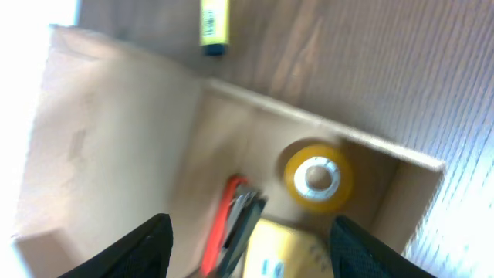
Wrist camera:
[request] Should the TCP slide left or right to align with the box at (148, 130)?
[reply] left
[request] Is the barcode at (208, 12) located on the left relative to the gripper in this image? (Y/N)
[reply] Y
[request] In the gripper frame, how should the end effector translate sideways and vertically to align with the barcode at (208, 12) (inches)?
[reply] left 1.6 inches, up 3.0 inches
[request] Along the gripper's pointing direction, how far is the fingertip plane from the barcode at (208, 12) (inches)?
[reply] 8.4 inches
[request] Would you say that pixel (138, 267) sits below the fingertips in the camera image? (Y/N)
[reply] Y
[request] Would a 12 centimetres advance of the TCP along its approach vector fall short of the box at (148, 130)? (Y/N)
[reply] N
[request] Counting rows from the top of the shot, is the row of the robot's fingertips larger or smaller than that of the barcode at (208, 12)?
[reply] larger
